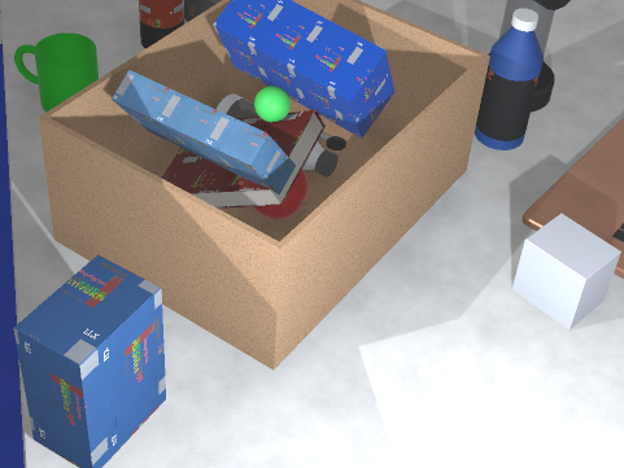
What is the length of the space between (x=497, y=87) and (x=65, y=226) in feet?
1.764

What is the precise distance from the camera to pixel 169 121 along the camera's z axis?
110.1 centimetres

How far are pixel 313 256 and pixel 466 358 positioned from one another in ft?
0.669

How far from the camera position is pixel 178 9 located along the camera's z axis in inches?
57.07

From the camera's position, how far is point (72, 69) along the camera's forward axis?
1.317 metres

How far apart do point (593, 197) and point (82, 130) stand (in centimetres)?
60.2

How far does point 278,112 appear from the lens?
119.0 cm

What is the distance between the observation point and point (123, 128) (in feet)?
3.981

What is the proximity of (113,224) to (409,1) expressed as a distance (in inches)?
27.44

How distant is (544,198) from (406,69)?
0.226m

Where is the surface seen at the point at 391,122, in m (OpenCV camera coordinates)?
(0.099, -0.140, 1.364)

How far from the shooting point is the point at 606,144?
4.526ft

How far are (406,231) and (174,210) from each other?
319mm

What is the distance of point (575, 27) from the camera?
160.0cm

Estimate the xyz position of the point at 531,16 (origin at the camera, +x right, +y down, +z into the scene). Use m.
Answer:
(0.259, -0.257, 1.275)

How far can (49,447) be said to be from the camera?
1.009m

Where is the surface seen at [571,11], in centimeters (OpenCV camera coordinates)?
(39.2, -33.7, 163.4)

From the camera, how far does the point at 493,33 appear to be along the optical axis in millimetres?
1575
